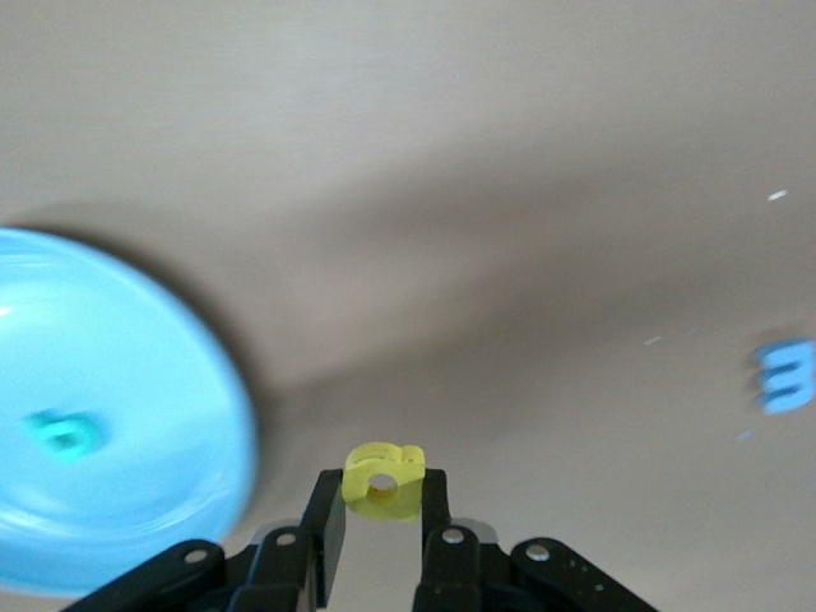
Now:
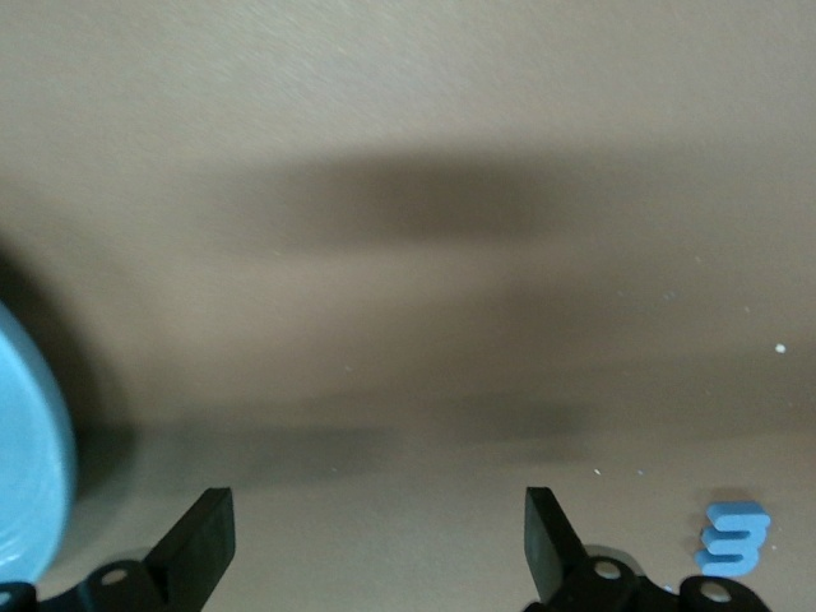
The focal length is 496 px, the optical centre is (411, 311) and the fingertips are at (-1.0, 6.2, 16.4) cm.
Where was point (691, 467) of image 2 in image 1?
[732, 314]
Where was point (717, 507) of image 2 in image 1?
[766, 345]
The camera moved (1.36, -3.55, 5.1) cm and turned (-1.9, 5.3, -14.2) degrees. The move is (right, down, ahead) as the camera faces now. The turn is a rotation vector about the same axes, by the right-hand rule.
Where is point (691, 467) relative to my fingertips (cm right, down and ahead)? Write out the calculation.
Match in image 1: (732, 314)
Lens distortion: small
With the camera's turn undone = (732, 314) rotated by (1.9, -5.3, 14.2) degrees = (662, 367)
Disparity in y = 367 - 467 = -100 px
Pixels from centre = 367 - 311 = 56 px
Depth = (focal length × move down - pixels from centre × move ahead) / disparity = (496 × (-3.55) - 56 × 5.1) / (-100) = (-1760.8 - 285.6) / (-100) = -2046.4 / (-100) = 20.5 cm
Right of the camera = (x - centre x) × depth / focal length = (691 - 411) × 20.5 / 496 = 11.6 cm
Down from the camera = (y - centre y) × depth / focal length = (467 - 311) × 20.5 / 496 = 6.4 cm
From the fingertips = (right, down, depth) - fingertips = (11.6, 6.4, 20.5) - (-1.0, 6.2, 16.4) = (12.6, 0.2, 4.1) cm
Between the fingers? no
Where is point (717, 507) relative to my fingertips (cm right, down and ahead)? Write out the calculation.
Match in image 1: (766, 345)
Lens distortion: small
With the camera's turn undone = (766, 345) rotated by (1.9, -5.3, 14.2) degrees = (684, 402)
Disparity in y = 402 - 507 = -105 px
Pixels from centre = 402 - 311 = 91 px
Depth = (focal length × move down - pixels from centre × move ahead) / disparity = (496 × (-3.55) - 91 × 5.1) / (-105) = (-1760.8 - 464.1) / (-105) = -2224.9 / (-105) = 21.2 cm
Right of the camera ≈ 13.3 cm
Down from the camera ≈ 8.4 cm
From the fingertips = (right, down, depth) - fingertips = (13.3, 8.4, 21.2) - (-1.0, 6.2, 16.4) = (14.3, 2.2, 4.8) cm
Between the fingers? no
